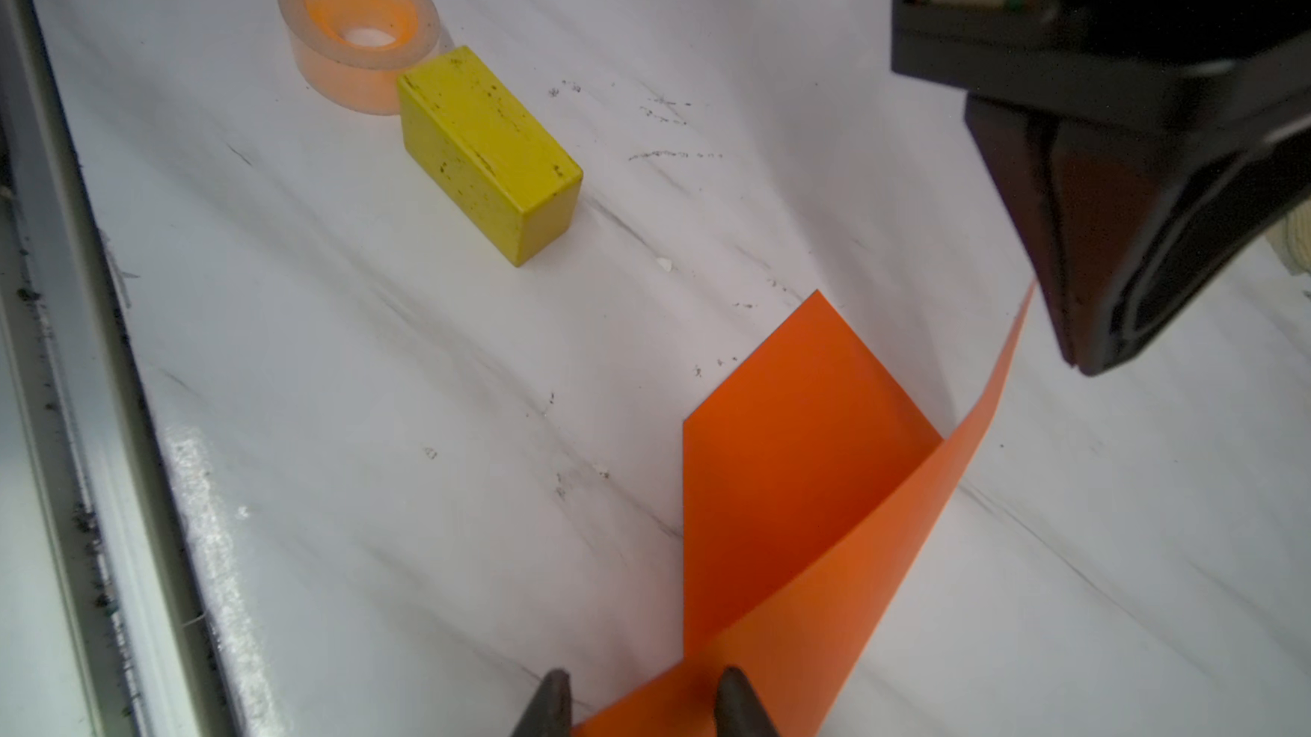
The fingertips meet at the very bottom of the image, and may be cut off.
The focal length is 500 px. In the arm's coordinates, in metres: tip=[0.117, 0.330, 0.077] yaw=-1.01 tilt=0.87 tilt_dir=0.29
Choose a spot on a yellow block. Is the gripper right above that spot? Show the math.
Yellow block: at (491, 152)
Going straight down, the gripper lands at: (632, 696)
Error right in the image ≈ -0.038 m
Error up in the image ≈ 0.145 m
Image right, in the arm's axes = (cos(yaw), sin(yaw)) = (cos(-1.01), sin(-1.01)) = (0.532, -0.847)
Image up, in the arm's axes = (-sin(yaw), cos(yaw)) = (0.847, 0.532)
Move = error right × image right + error up × image up = -0.038 × (0.532, -0.847) + 0.145 × (0.847, 0.532) = (0.103, 0.109) m
Goal = tip + move = (0.117, 0.330) + (0.103, 0.109) = (0.220, 0.439) m
Length of the move = √(0.103² + 0.109²) = 0.150 m
Lined up (within 0.02 m)? 0.150 ≥ 0.02, so no
